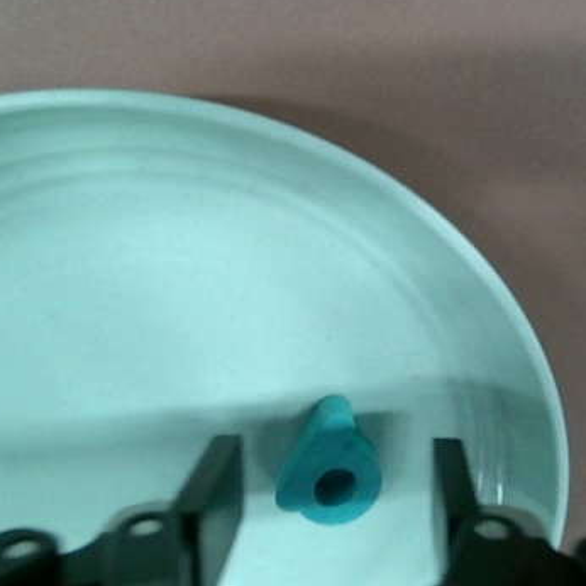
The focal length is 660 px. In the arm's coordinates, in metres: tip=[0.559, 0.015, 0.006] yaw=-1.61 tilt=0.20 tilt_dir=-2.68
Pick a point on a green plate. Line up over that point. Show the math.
Green plate: pixel (92, 270)
Going straight down, the gripper lands at: (340, 471)
Gap right in the image ≈ -0.055 m
Gap up in the image ≈ 0.054 m
Image right, in the arm's axes = (cos(yaw), sin(yaw)) = (cos(-1.61), sin(-1.61)) = (-0.039, -0.999)
Image up, in the arm's axes = (-sin(yaw), cos(yaw)) = (0.999, -0.039)
Move = gap right × image right + gap up × image up = -0.055 × (-0.039, -0.999) + 0.054 × (0.999, -0.039) = (0.056, 0.053) m
Goal = tip + move = (0.559, 0.015) + (0.056, 0.053) = (0.615, 0.068) m
Length of the move = √(0.056² + 0.053²) = 0.077 m
Lined up already (within 0.02 m)? 0.077 ≥ 0.02, so no
